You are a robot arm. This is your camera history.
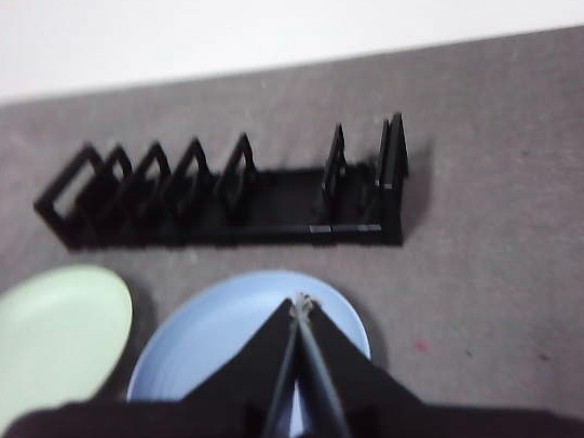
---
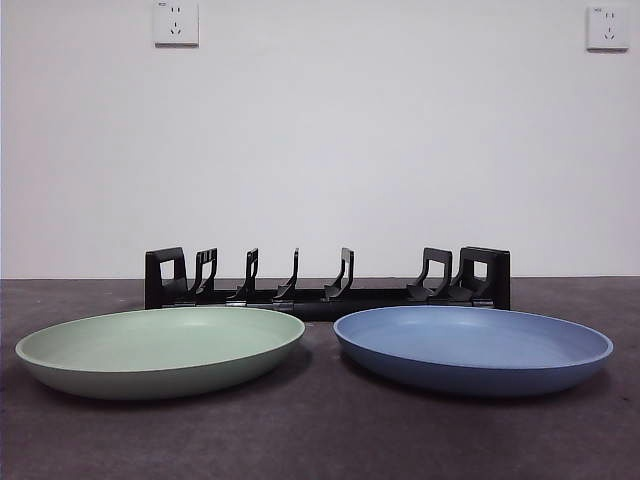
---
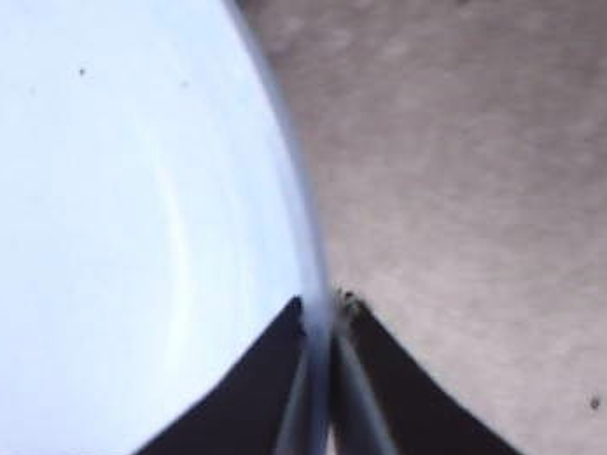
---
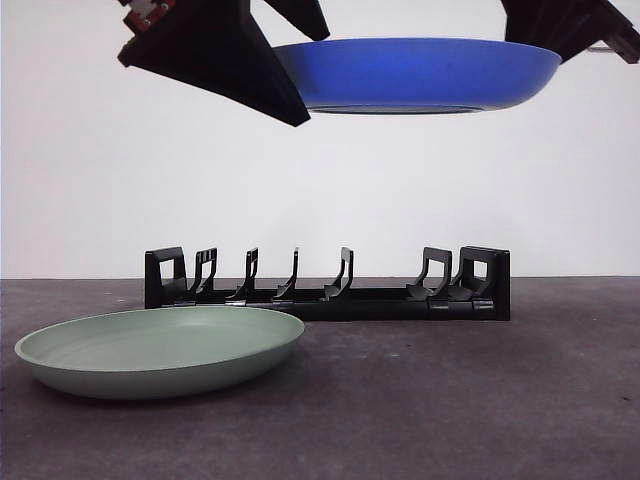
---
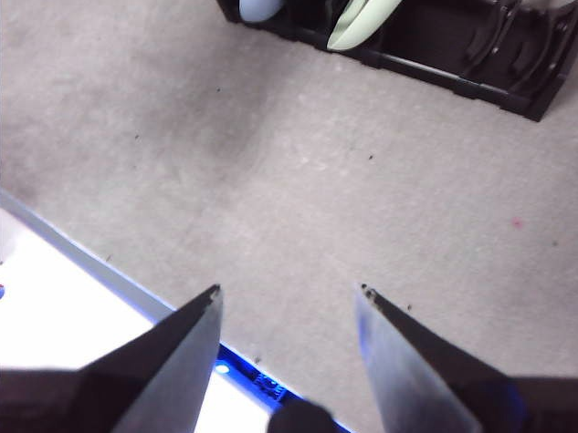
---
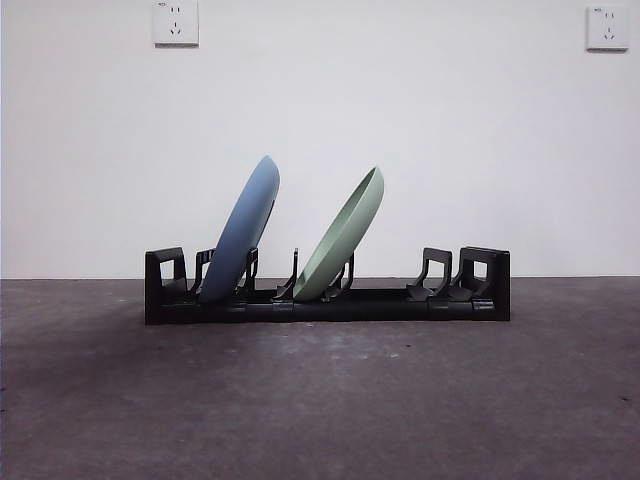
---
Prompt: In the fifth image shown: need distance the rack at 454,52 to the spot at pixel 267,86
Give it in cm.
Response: 22.0

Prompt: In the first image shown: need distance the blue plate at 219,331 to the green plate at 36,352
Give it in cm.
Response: 19.4

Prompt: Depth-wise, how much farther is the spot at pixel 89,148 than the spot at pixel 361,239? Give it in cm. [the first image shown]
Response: 14.2

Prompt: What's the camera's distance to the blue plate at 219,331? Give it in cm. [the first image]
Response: 46.1

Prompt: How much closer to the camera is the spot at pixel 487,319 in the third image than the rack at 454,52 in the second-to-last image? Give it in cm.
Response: 13.4

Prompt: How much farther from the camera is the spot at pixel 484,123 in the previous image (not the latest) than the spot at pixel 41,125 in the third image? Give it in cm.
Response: 26.5

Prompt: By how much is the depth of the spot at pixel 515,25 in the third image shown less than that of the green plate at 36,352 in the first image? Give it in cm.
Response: 19.2

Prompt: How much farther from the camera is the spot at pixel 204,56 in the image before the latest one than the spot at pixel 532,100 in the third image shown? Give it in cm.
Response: 24.1

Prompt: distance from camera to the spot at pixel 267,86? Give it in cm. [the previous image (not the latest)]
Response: 51.3

